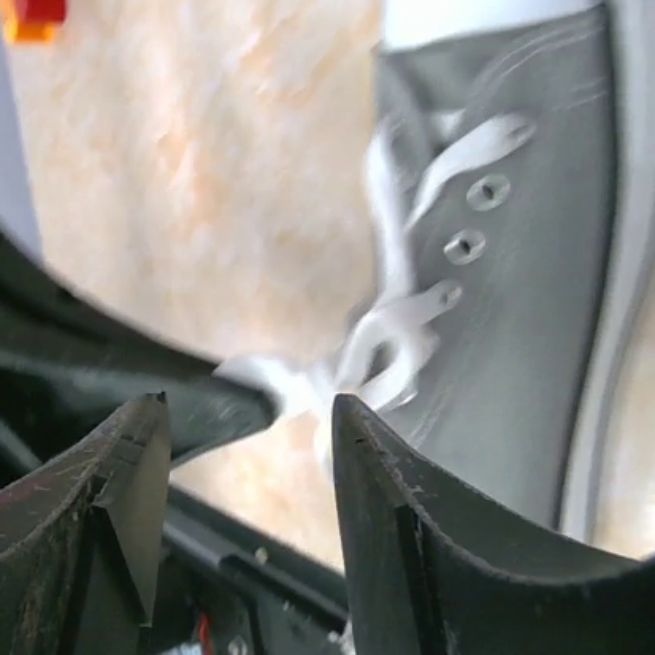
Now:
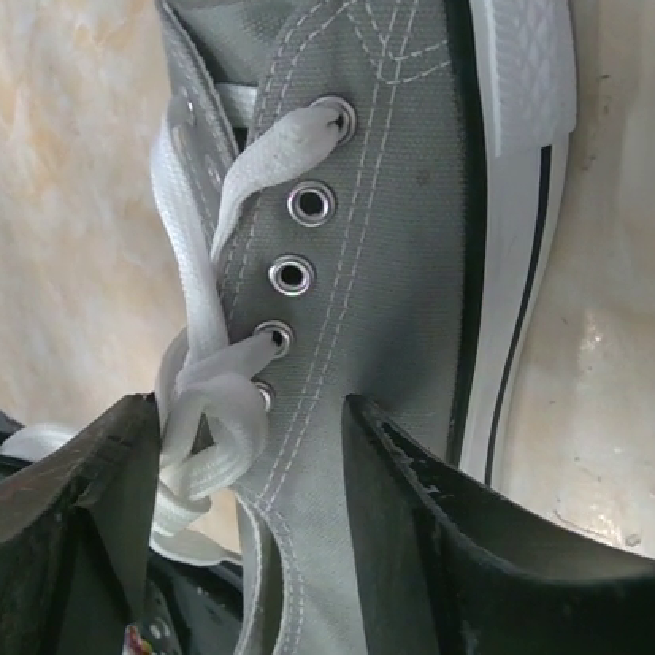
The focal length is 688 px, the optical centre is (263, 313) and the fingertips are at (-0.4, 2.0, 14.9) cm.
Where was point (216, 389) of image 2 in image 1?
[394, 328]
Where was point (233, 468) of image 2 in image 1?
[404, 394]
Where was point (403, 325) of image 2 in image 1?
[549, 292]
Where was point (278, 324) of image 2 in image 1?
[451, 282]
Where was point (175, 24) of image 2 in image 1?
[394, 67]
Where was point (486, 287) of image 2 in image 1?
[615, 263]
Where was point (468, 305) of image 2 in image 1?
[601, 281]
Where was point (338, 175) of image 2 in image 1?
[513, 170]
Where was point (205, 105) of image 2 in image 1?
[410, 124]
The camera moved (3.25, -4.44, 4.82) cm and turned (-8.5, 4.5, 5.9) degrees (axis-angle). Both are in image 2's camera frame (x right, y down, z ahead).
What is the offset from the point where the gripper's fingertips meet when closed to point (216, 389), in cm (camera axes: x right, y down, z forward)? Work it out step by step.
In image 1: (394, 328)
Lens distortion: small
Corrected for the turn = (394, 328) rotated by (8.5, -4.5, -5.9) degrees = (335, 215)
Shift in y = 215 - 389 = -174 px
Pixels from centre = 215 - 313 = -98 px
Depth = (focal length · move down - pixels from centre · move ahead) / shift = (688 · (-4.44) - (-98) · 4.82) / (-174) = (-3054.72 - (-472.36)) / (-174) = -2582.36 / (-174) = 14.8 cm
Right of the camera = (x - centre x) · depth / focal length = (216 - 263) · 14.8 / 688 = -1.0 cm
Down from the camera = (y - centre y) · depth / focal length = (389 - 313) · 14.8 / 688 = 1.6 cm
From the fingertips = (right, down, depth) - fingertips = (-1.0, 1.6, 14.8) - (-0.4, 2.0, 14.9) = (-0.6, -0.4, -0.1) cm
Would closing now pinch that exact spot? yes
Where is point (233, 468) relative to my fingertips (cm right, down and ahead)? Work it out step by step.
In image 1: (404, 394)
Lens distortion: small
Corrected for the turn = (404, 394) rotated by (8.5, -4.5, -5.9) degrees = (350, 279)
Shift in y = 279 - 468 = -189 px
Pixels from centre = 279 - 313 = -34 px
Depth = (focal length · move down - pixels from centre · move ahead) / shift = (688 · (-4.44) - (-34) · 4.82) / (-189) = (-3054.72 - (-163.88)) / (-189) = -2890.84 / (-189) = 15.3 cm
Right of the camera = (x - centre x) · depth / focal length = (233 - 263) · 15.3 / 688 = -0.7 cm
Down from the camera = (y - centre y) · depth / focal length = (468 - 313) · 15.3 / 688 = 3.4 cm
From the fingertips = (right, down, depth) - fingertips = (-0.7, 3.4, 15.3) - (-0.4, 2.0, 14.9) = (-0.3, 1.4, 0.4) cm
Would closing now pinch that exact spot? maybe
